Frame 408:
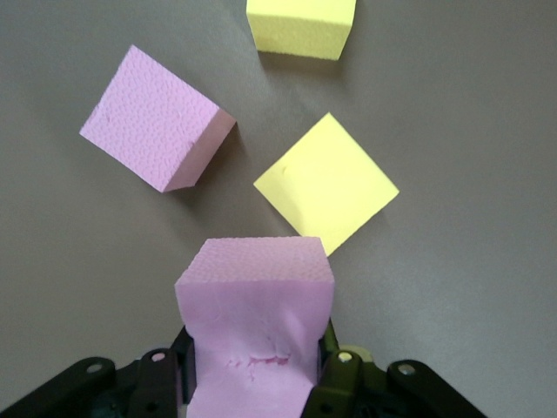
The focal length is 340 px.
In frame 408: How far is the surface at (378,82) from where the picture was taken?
The camera is 24.5 centimeters from the surface at (378,82).
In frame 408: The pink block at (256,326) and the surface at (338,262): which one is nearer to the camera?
The pink block at (256,326), by the look of it.
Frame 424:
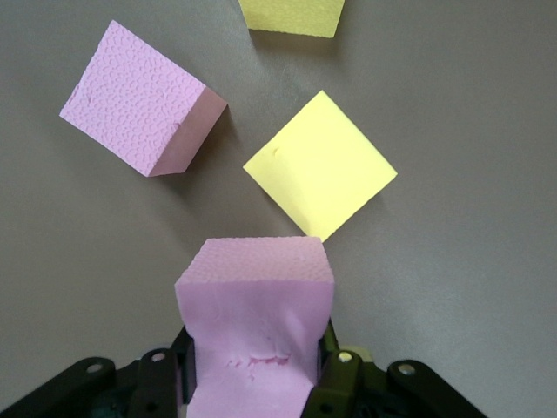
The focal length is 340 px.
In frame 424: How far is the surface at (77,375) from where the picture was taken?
That's 10.4 centimeters.
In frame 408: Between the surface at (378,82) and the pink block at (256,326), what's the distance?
Somewhere around 20.0 centimeters.
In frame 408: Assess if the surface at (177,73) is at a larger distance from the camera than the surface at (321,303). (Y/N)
Y
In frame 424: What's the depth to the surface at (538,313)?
It's roughly 25.5 centimeters from the lens.
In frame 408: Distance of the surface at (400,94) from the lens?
I'd estimate 24.6 centimeters.
